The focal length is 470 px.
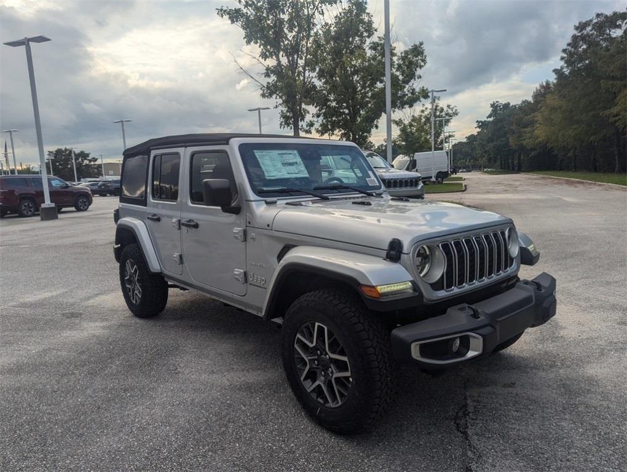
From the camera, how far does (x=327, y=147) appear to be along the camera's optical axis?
4.43 metres

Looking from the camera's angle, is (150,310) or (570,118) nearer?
(150,310)

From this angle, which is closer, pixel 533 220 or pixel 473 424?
pixel 473 424

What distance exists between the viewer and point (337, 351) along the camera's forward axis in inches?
113

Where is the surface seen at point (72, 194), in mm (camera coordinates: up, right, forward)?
(1882, -10917, 21516)

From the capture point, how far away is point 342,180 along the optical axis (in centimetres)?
431

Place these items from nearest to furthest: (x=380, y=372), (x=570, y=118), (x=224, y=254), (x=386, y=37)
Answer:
(x=380, y=372) → (x=224, y=254) → (x=386, y=37) → (x=570, y=118)

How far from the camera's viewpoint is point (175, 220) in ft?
14.6

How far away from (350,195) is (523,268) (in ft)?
13.6

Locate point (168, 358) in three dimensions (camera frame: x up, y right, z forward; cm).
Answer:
(-109, -129, 421)

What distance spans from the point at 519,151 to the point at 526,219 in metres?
71.1

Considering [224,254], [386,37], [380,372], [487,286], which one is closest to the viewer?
[380,372]

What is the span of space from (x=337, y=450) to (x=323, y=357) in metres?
0.53

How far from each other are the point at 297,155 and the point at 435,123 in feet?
151

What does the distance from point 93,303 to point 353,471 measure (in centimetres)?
474

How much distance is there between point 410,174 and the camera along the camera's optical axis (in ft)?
40.4

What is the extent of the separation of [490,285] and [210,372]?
2289mm

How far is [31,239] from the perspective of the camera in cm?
1273

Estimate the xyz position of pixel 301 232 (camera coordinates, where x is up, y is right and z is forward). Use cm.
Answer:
(3, -8, 320)

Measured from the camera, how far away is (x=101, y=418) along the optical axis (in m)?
3.23

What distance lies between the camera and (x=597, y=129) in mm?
41781

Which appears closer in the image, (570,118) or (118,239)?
(118,239)

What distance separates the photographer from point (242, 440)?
2.91 m
